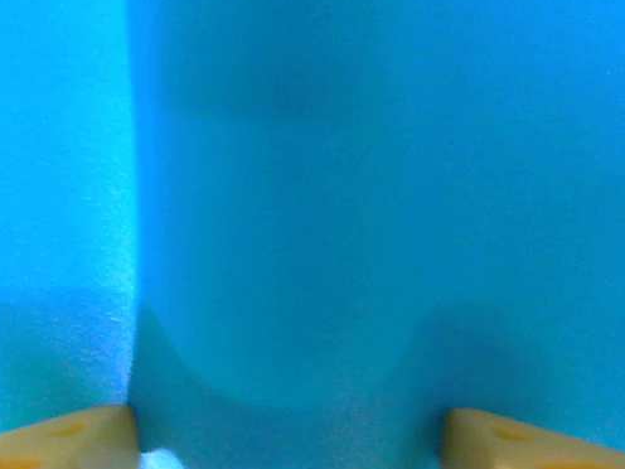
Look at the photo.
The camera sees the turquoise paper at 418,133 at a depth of 75 mm.
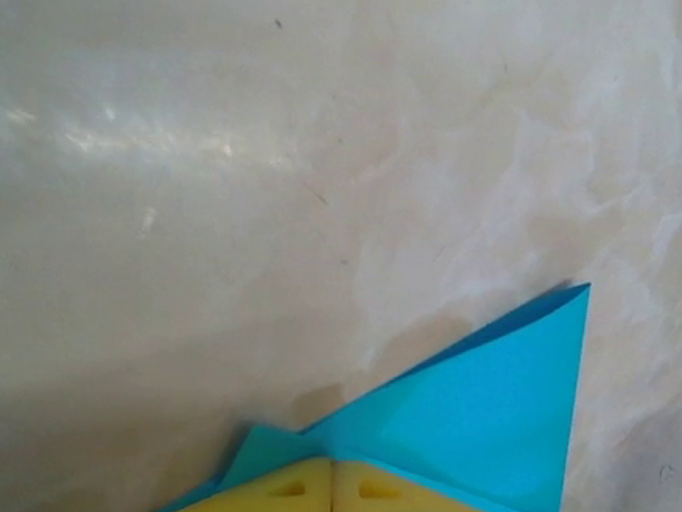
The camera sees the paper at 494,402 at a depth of 119 mm.
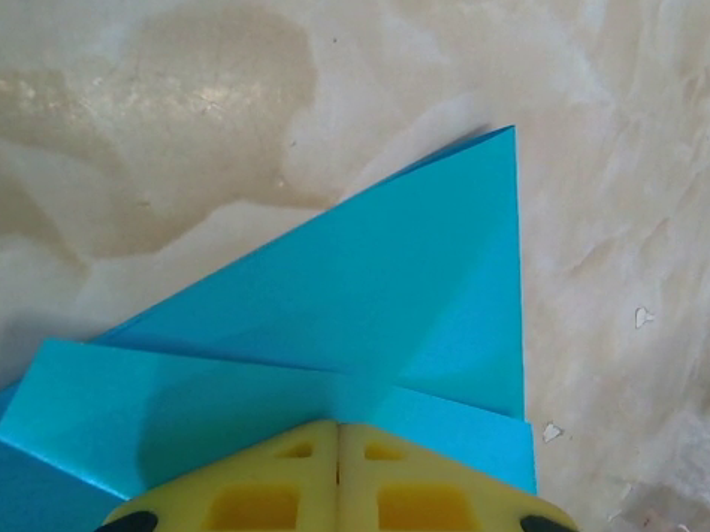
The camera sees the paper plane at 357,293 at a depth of 90 mm.
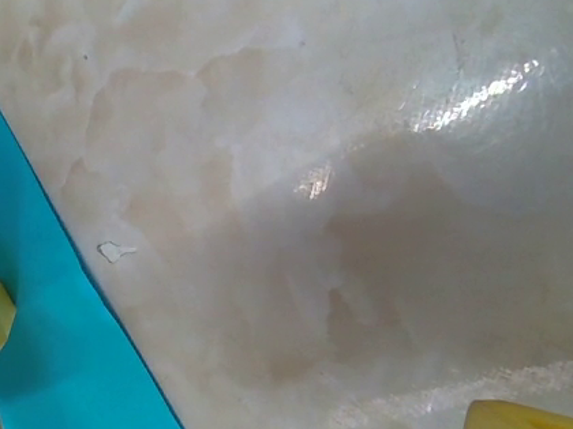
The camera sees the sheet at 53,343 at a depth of 193 mm.
